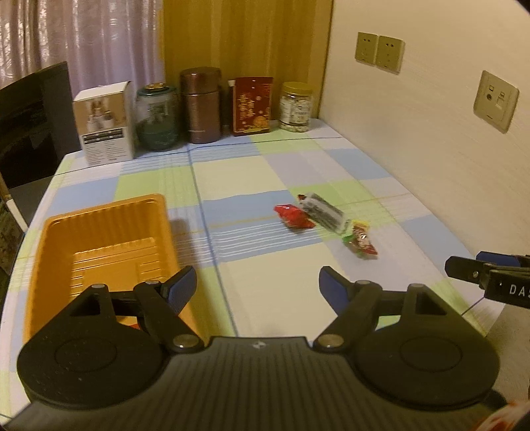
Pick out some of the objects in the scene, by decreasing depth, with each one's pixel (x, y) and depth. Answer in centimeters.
1. plastic jar yellow lid: [295, 88]; 63.8 cm
2. red paper packet: [251, 95]; 60.0 cm
3. brown metal canister: [200, 91]; 54.7 cm
4. green glass jar: [157, 117]; 53.8 cm
5. wall socket: [366, 49]; 51.5 cm
6. white cardboard box: [103, 115]; 45.8 cm
7. wall socket: [390, 50]; 44.0 cm
8. clear plastic snack packet: [327, 215]; 39.8 cm
9. red wrapped candy: [292, 216]; 37.8 cm
10. red wrapped candy: [359, 241]; 35.5 cm
11. orange plastic basket: [121, 245]; 35.3 cm

